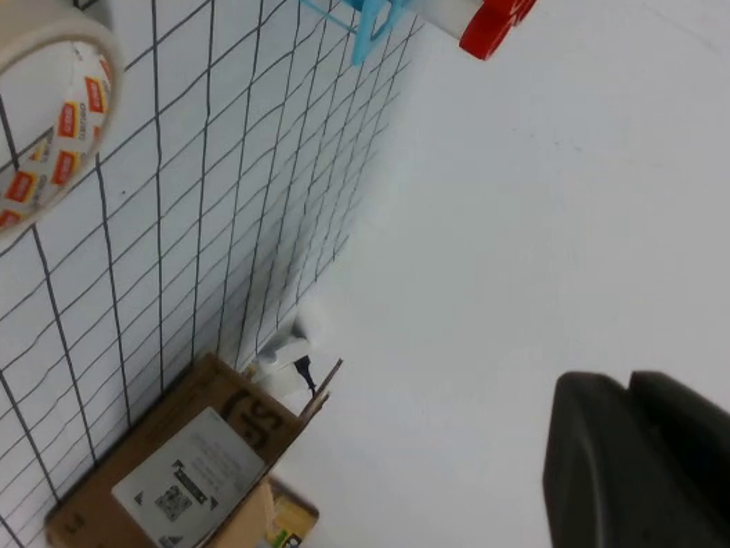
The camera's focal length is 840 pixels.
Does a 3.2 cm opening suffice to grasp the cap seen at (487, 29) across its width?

Yes

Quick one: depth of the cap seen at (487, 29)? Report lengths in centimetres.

~43.6 cm

